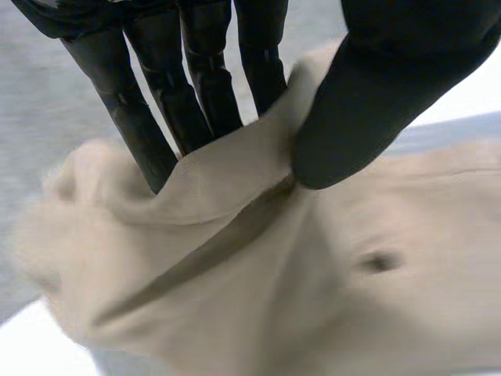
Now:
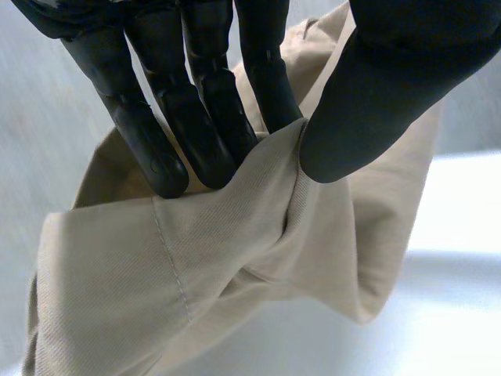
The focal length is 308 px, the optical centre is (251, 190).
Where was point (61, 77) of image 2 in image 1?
out of view
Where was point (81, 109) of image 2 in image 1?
out of view
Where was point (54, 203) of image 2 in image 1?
out of view
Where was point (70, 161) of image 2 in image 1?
out of view
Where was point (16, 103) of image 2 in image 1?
out of view
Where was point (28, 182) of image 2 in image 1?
out of view
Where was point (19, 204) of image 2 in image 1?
out of view
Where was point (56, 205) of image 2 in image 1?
out of view
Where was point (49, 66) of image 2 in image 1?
out of view
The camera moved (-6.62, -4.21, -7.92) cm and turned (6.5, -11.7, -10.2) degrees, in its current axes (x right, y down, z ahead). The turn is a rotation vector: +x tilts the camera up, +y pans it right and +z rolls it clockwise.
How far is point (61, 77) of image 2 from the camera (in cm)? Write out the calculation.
Match in image 1: out of view, so can't triangulate
Depth by eye ≈ 57.8 cm
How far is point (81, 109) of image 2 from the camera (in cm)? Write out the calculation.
Match in image 1: out of view, so can't triangulate
Depth by eye ≈ 59.1 cm
